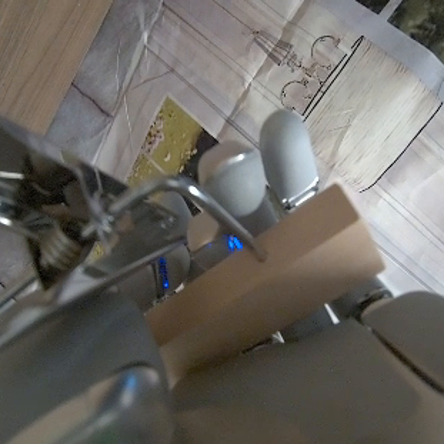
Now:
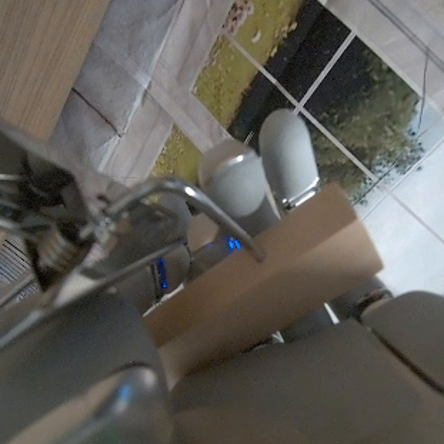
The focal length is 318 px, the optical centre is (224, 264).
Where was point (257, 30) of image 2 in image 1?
[168, 153]
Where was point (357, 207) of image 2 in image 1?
hidden
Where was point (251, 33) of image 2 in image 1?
[164, 155]
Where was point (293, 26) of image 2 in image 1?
[194, 152]
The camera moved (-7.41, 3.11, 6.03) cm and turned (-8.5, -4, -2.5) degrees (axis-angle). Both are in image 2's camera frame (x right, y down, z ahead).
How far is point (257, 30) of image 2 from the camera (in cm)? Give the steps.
In image 1: (168, 153)
Lens distortion: small, but non-square pixels can throw off triangulation
Depth by eye ≈ 34.0 cm
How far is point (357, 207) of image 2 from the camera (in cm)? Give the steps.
In image 1: hidden, so can't triangulate
Depth by eye ≈ 35.8 cm
